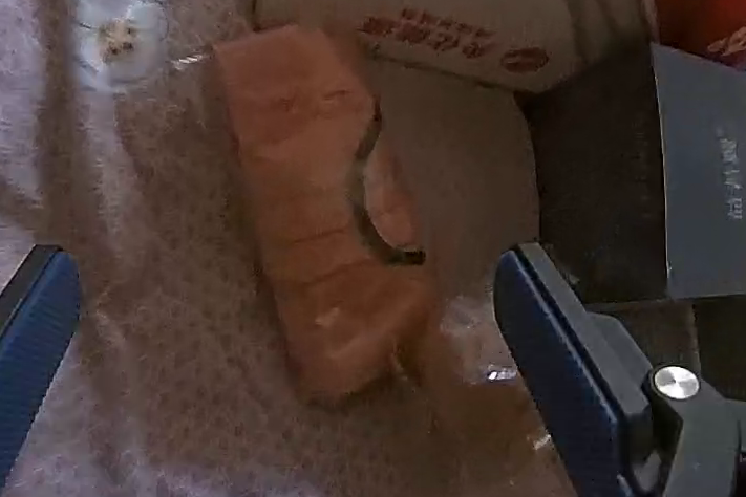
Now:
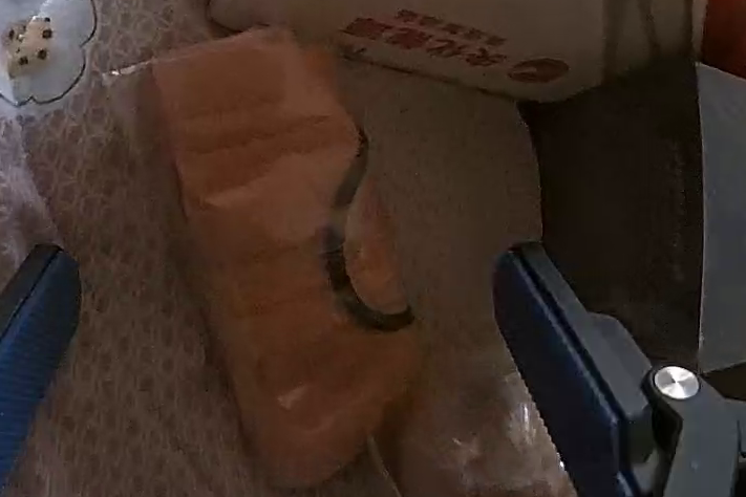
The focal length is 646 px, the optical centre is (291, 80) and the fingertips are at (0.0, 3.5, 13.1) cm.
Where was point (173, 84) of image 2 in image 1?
[230, 65]
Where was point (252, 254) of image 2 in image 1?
[293, 197]
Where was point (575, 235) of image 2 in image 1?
[564, 199]
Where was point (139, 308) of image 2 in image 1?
[201, 249]
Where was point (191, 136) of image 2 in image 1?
[245, 102]
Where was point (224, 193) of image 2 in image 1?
[270, 146]
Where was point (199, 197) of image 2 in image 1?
[252, 152]
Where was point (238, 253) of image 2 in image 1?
[282, 197]
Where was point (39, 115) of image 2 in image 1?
[126, 92]
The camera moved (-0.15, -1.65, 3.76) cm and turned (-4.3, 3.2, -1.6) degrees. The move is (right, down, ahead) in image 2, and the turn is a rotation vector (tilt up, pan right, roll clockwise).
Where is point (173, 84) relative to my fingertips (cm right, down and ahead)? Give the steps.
Match in image 1: (230, 65)
Lens distortion: small
Without the rotation = (230, 65) rotated by (4.3, -3.2, 1.6) degrees = (194, 14)
Shift in y = 14 - 84 = -70 px
Pixels from centre = 14 - 80 = -66 px
Depth = (focal length * move down - pixels from centre * move ahead) / shift = (646 * (-1.65) - (-66) * 3.76) / (-70) = (-1065.9 - (-248.16)) / (-70) = -817.74 / (-70) = 11.7 cm
Right of the camera = (x - centre x) * depth / focal length = (173 - 291) * 11.7 / 646 = -2.1 cm
Down from the camera = (y - centre y) * depth / focal length = (84 - 80) * 11.7 / 646 = 0.1 cm
From the fingertips = (right, down, depth) - fingertips = (-2.1, 0.1, 11.7) - (0.0, 3.5, 13.1) = (-2.1, -3.4, -1.4) cm
Between the fingers? no
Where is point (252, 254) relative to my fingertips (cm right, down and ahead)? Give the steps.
Match in image 1: (293, 197)
Lens distortion: small
Without the rotation = (293, 197) rotated by (4.3, -3.2, 1.6) degrees = (254, 147)
Shift in y = 147 - 254 = -107 px
Pixels from centre = 147 - 80 = 67 px
Depth = (focal length * move down - pixels from centre * move ahead) / shift = (646 * (-1.65) - 67 * 3.76) / (-107) = (-1065.9 - 251.92) / (-107) = -1317.82 / (-107) = 12.3 cm
Right of the camera = (x - centre x) * depth / focal length = (252 - 291) * 12.3 / 646 = -0.7 cm
Down from the camera = (y - centre y) * depth / focal length = (254 - 80) * 12.3 / 646 = 3.3 cm
From the fingertips = (right, down, depth) - fingertips = (-0.7, 3.3, 12.3) - (0.0, 3.5, 13.1) = (-0.7, -0.2, -0.8) cm
Between the fingers? yes
